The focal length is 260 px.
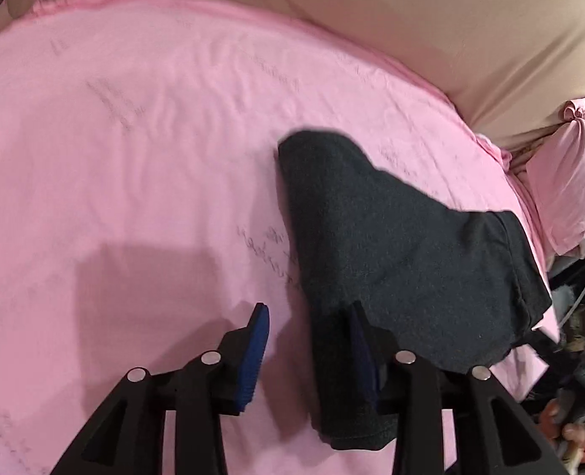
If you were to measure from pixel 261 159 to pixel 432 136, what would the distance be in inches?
14.58

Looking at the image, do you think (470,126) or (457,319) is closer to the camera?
(457,319)

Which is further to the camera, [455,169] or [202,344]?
[455,169]

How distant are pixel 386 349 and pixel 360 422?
2.03 inches

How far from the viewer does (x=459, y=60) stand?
38.4 cm

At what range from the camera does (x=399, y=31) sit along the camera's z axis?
0.355 m

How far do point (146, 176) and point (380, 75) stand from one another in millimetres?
490

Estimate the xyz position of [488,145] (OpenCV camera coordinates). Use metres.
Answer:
(0.549, -0.263, 0.548)

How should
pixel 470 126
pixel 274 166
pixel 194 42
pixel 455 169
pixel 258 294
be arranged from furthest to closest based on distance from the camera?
pixel 470 126 > pixel 455 169 > pixel 194 42 > pixel 274 166 > pixel 258 294

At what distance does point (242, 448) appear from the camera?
0.097 metres

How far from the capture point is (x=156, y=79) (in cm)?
20.0

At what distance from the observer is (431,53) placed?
39.1cm

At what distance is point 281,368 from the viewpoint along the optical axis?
0.128 m

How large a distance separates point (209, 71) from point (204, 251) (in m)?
0.219

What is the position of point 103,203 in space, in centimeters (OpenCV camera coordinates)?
(-11.7, -2.0, 12.9)

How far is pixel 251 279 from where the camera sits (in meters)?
0.148

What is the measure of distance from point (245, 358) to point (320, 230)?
95mm

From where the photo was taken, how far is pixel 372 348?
0.259 feet

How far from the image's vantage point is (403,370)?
6.5cm

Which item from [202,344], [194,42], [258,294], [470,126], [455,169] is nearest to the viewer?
[202,344]

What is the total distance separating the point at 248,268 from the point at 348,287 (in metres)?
0.058

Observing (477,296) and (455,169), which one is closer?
(477,296)

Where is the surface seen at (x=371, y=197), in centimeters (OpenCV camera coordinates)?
(5.7, -2.9, 18.1)
